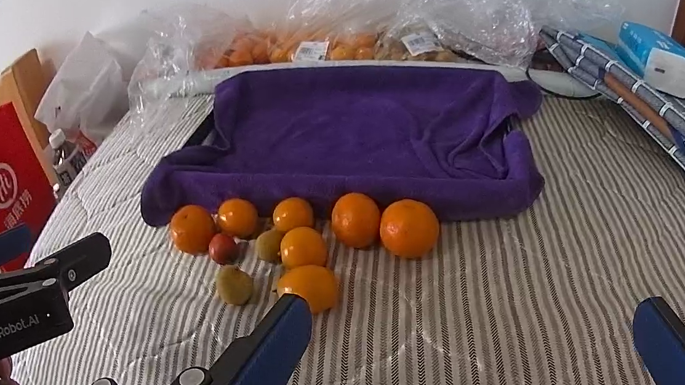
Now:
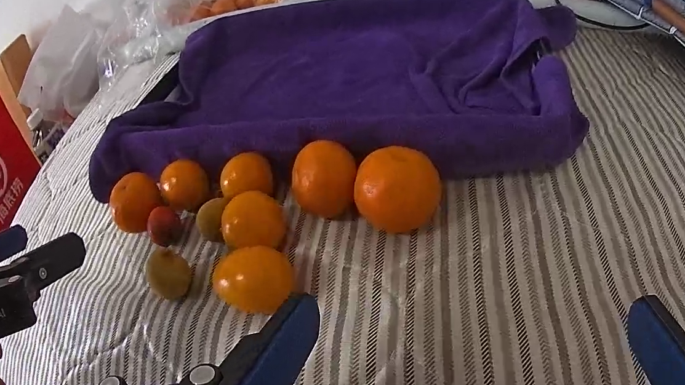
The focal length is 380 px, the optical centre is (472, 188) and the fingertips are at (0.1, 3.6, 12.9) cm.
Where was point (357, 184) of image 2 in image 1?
[382, 225]
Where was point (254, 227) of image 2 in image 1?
[306, 252]
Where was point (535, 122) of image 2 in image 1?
[504, 183]
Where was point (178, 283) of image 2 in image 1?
[243, 292]
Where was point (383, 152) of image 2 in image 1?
[399, 203]
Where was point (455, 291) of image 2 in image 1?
[448, 299]
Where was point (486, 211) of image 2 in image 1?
[468, 244]
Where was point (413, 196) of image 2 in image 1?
[421, 234]
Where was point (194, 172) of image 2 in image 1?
[248, 209]
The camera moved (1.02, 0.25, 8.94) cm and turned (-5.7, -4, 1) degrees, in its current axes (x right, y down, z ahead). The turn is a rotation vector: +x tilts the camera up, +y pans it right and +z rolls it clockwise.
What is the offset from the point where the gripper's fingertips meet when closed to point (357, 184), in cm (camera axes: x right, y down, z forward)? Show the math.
Match in image 1: (382, 225)
Lens distortion: small
Without the rotation = (382, 225) rotated by (5.7, 4, -1) degrees = (410, 188)
Disparity in x = 410 − 357 = 53 px
Pixels from centre = 410 − 472 = -62 px
Depth = (focal length × move right − pixels from centre × move ahead) ÷ disparity = (380 × 1.02 − (-62) × 8.94) ÷ 53 = (387.6 − (-554.28)) ÷ 53 = 941.88 ÷ 53 = 17.8 cm
Right of the camera ≈ -5.6 cm
Down from the camera ≈ -0.2 cm
From the fingertips = (right, down, depth) − fingertips = (-5.6, -0.2, 17.8) − (0.1, 3.6, 12.9) = (-5.7, -3.8, 4.9) cm
Would the fingertips close on that exact spot? no
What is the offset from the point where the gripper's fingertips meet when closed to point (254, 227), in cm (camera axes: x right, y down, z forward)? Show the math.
Match in image 1: (306, 252)
Lens distortion: too large to triangulate
Depth by eye ≈ 16.2 cm
Right of the camera ≈ -10.6 cm
Down from the camera ≈ 1.9 cm
From the fingertips = (right, down, depth) − fingertips = (-10.6, 1.9, 16.2) − (0.1, 3.6, 12.9) = (-10.7, -1.7, 3.3) cm
Would the fingertips close on that exact spot? no
